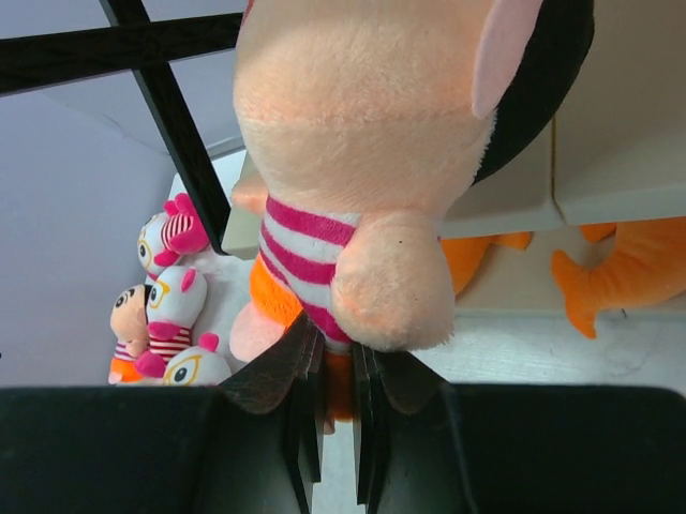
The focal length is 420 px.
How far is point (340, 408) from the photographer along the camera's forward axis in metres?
0.108

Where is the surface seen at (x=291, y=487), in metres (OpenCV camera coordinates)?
(-0.008, 0.035, 0.064)

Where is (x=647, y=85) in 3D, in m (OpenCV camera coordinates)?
(0.117, -0.065, 0.160)

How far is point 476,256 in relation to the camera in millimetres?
372

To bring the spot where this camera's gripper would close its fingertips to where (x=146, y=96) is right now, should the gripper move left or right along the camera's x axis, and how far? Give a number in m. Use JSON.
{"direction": "left", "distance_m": 0.133}

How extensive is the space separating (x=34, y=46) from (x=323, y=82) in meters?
0.239

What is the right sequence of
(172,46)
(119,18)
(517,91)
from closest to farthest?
(517,91) < (119,18) < (172,46)

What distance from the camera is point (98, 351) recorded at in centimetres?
85.8

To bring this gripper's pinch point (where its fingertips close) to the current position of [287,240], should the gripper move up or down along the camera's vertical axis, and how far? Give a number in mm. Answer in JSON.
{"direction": "up", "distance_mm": 23}

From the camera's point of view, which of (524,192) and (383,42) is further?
(524,192)

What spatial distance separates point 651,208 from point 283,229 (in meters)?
0.138

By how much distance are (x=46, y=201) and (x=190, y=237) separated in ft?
1.056

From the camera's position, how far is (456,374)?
1.338 ft

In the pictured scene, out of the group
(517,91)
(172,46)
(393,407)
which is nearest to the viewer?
(393,407)

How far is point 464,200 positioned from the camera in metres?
0.196

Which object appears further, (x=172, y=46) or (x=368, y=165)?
(x=172, y=46)

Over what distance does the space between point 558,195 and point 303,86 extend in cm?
12.5

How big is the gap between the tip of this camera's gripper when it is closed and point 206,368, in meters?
0.469

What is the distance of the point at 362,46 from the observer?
8.5 centimetres

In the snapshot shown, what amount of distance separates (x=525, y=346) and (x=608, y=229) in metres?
0.121

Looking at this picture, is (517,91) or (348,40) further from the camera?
(517,91)

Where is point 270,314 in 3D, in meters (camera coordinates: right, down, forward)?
(-0.025, 0.021, 0.152)

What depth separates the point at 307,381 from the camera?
80 mm

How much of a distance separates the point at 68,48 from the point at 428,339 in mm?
276

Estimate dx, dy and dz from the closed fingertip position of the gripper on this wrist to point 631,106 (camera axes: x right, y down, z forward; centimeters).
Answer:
(11.5, -7.6, 1.1)

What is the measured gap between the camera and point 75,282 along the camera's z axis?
83.5 centimetres

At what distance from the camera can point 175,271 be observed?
680mm
